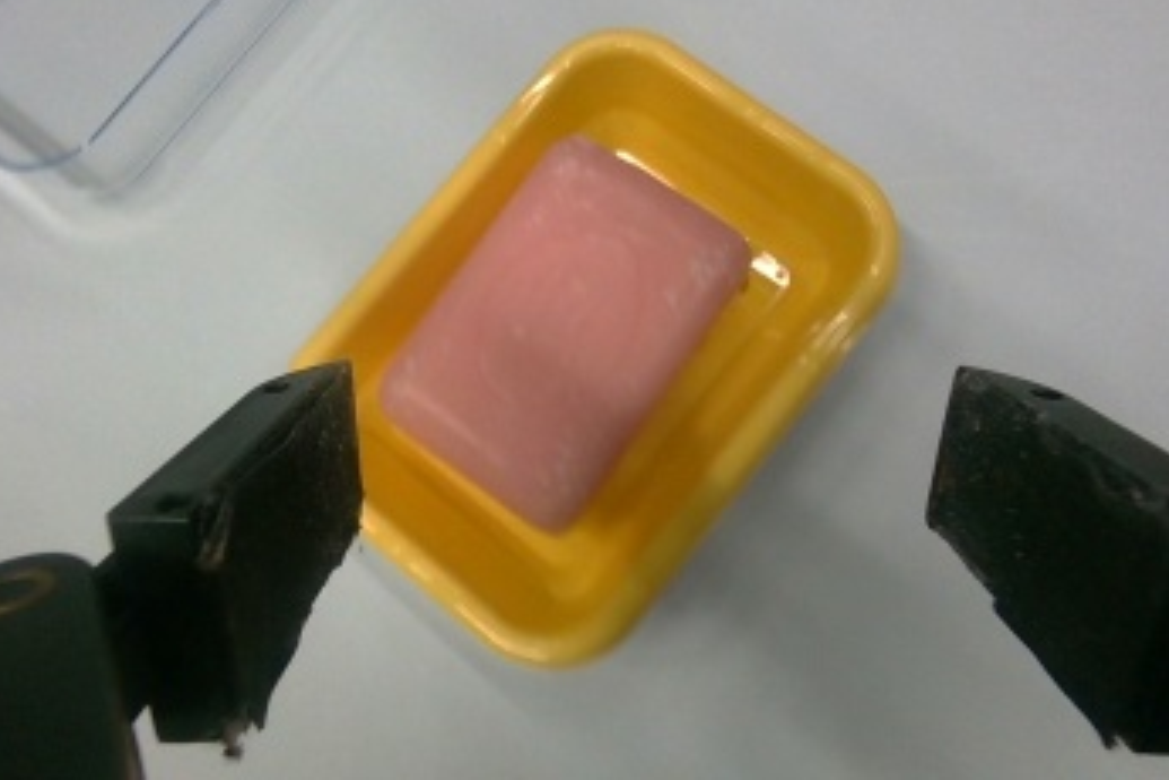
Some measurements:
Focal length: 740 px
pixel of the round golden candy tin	No round golden candy tin in this image.
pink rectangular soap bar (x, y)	(567, 327)
